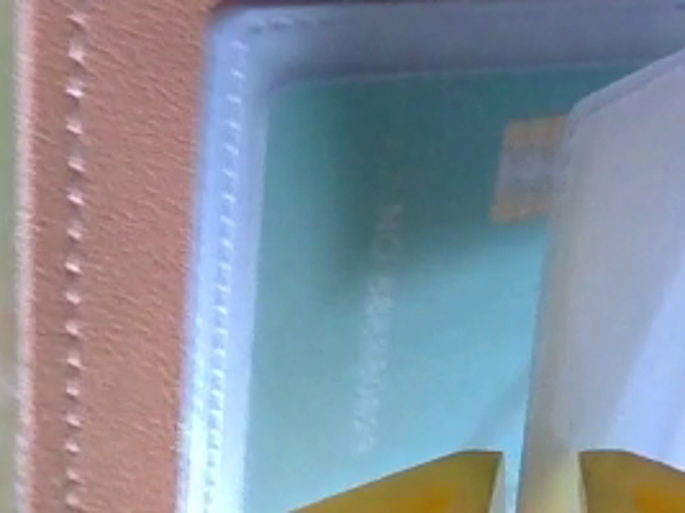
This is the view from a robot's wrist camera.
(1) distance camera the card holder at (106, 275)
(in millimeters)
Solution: Roughly 93 mm from the viewpoint.
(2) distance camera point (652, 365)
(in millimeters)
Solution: Roughly 123 mm from the viewpoint.
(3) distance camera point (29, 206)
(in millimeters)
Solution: Roughly 87 mm from the viewpoint.
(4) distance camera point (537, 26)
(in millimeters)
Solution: Roughly 93 mm from the viewpoint.
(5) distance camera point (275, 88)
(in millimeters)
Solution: Roughly 85 mm from the viewpoint.
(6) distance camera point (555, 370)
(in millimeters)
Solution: Roughly 102 mm from the viewpoint.
